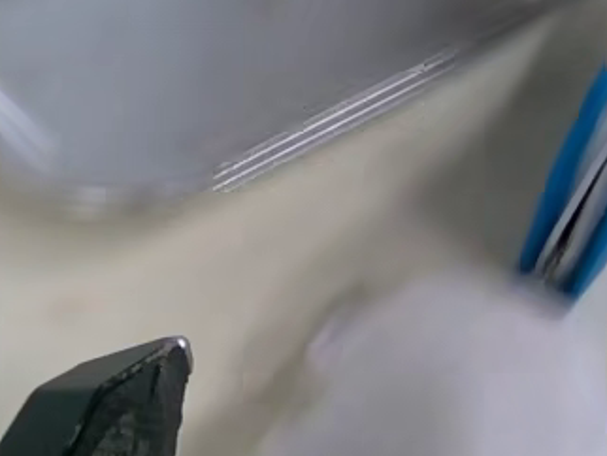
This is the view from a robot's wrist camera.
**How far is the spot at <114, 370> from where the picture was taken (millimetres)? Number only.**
84

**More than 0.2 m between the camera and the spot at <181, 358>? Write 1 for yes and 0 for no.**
0

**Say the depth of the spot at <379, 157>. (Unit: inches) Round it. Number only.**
10

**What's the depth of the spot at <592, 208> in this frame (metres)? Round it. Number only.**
0.20

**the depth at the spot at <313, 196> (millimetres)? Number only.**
248

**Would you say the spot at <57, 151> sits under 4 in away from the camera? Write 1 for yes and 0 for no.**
0

